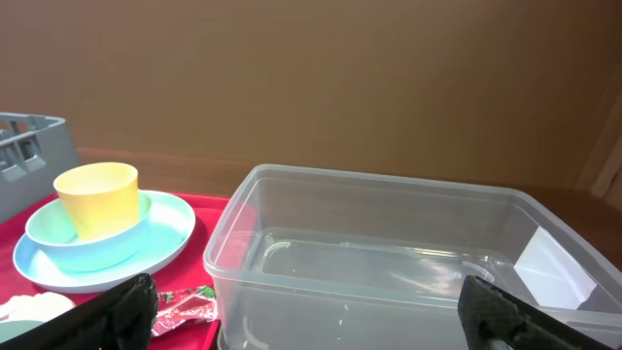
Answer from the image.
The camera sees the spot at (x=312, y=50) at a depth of 53.8 centimeters.
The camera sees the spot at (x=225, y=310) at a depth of 24.1 centimeters.
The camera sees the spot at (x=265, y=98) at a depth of 57.9 centimeters.
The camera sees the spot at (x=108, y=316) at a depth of 7.3 centimeters.
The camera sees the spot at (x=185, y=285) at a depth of 32.4 centimeters.
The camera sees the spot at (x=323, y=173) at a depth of 35.8 centimeters.
